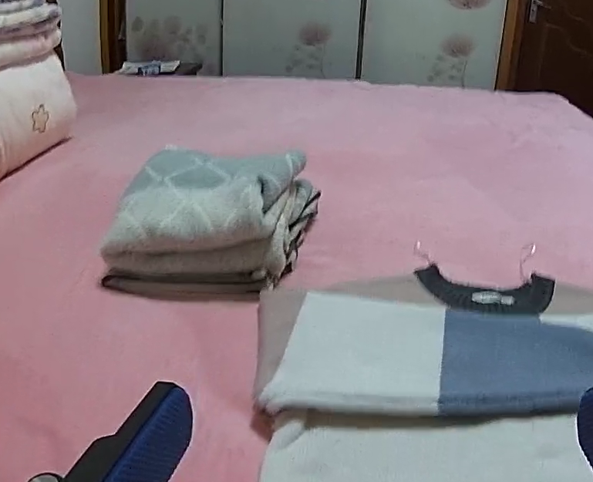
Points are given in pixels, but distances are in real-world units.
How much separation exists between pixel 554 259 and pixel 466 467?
1.243ft

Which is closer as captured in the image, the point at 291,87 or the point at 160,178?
the point at 160,178

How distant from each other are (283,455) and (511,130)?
3.589ft

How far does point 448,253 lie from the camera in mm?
611

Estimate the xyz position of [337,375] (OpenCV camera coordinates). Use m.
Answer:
(0.034, 0.117, 0.399)

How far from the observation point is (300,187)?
669 millimetres

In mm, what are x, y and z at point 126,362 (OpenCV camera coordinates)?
(-175, 119, 450)

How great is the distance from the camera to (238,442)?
0.368 m

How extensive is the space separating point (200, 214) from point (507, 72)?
7.065ft

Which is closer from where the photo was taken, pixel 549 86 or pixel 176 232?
pixel 176 232

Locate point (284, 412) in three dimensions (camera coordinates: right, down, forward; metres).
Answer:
(-0.013, 0.142, 0.377)

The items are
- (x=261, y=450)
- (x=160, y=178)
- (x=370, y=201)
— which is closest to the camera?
(x=261, y=450)

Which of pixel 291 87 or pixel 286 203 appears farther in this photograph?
pixel 291 87

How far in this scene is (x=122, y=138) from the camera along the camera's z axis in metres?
1.115

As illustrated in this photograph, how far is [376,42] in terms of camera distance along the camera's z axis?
218.7 centimetres

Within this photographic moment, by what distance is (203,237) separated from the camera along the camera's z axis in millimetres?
527

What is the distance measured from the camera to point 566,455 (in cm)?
31.5

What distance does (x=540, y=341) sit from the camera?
42.2 centimetres

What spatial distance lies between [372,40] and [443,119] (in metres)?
1.160

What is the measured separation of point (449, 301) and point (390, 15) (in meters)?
2.009

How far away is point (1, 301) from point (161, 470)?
561 millimetres

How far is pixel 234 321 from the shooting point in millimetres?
510

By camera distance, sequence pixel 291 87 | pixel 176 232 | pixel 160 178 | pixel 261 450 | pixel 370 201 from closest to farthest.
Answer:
pixel 261 450 < pixel 176 232 < pixel 160 178 < pixel 370 201 < pixel 291 87
